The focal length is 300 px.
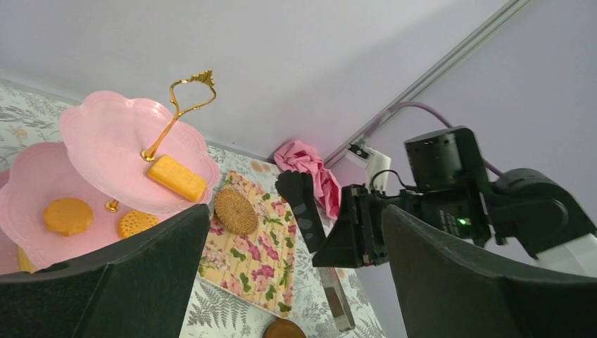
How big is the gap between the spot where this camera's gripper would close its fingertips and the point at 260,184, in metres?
0.656

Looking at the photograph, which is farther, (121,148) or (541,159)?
(541,159)

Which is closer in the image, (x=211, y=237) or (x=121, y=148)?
(x=121, y=148)

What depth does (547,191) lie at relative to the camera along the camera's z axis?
0.272 meters

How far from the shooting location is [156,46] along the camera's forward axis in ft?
1.766

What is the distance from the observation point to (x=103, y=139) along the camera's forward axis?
287 millimetres

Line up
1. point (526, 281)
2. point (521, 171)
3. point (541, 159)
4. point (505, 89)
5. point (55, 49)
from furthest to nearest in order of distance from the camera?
point (505, 89)
point (541, 159)
point (55, 49)
point (521, 171)
point (526, 281)

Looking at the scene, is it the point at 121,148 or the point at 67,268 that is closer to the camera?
the point at 67,268

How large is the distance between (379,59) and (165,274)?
778 mm

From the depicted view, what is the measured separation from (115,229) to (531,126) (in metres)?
0.854

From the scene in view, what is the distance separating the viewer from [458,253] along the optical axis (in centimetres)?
8.7

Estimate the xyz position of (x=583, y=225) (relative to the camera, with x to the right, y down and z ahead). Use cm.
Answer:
(25.2, 4.8, 26.7)

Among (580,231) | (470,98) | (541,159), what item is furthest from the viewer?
(470,98)

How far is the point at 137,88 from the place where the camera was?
587 mm

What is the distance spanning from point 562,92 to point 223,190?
0.789 metres

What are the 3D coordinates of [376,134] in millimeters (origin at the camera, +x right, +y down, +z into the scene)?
(244, -120, 972)

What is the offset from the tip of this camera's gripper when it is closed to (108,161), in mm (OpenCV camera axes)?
(-173, -28, 125)

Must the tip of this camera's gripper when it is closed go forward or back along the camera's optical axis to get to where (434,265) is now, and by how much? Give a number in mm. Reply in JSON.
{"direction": "back", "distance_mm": 55}

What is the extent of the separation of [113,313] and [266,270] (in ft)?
1.853

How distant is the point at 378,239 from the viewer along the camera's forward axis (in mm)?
357

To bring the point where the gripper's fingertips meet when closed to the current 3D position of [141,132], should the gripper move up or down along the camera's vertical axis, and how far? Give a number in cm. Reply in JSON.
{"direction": "up", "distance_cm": 6.2}

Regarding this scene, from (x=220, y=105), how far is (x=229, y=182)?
0.584 feet

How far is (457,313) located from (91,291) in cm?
9.0

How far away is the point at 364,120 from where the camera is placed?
3.123 feet

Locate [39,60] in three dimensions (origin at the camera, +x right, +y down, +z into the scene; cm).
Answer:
(-42.6, -18.2, 48.9)

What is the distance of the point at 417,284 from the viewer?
4.22 inches

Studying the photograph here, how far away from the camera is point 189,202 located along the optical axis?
31.1cm
